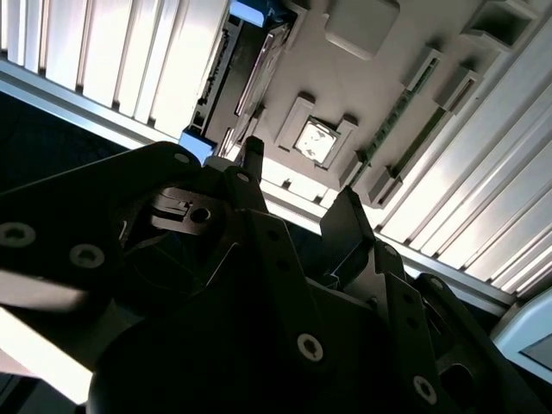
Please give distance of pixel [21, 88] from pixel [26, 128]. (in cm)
119.2 centimeters

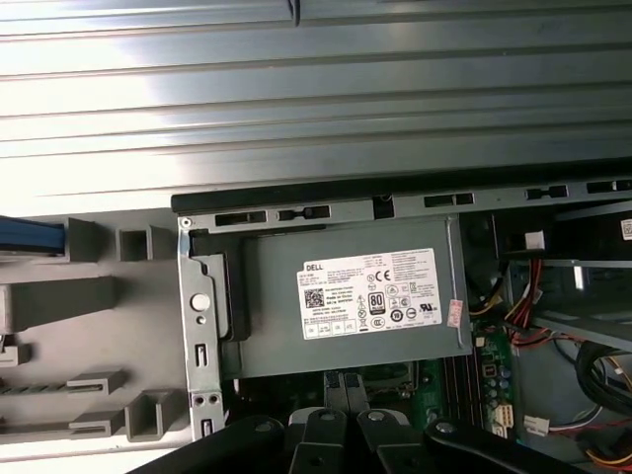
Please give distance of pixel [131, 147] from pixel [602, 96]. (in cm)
46.9 centimeters

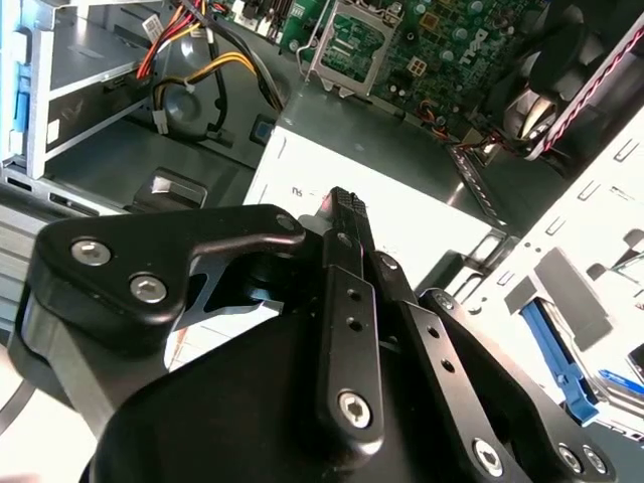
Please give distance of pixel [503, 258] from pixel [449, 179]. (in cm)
6.5 centimeters

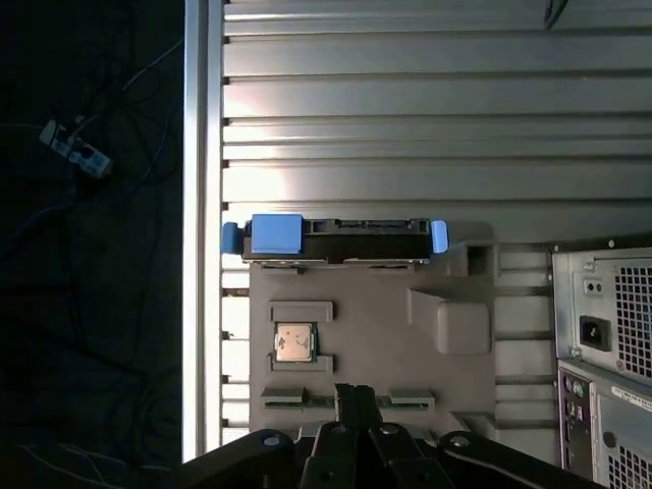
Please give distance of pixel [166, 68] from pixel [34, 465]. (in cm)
125.4 centimeters

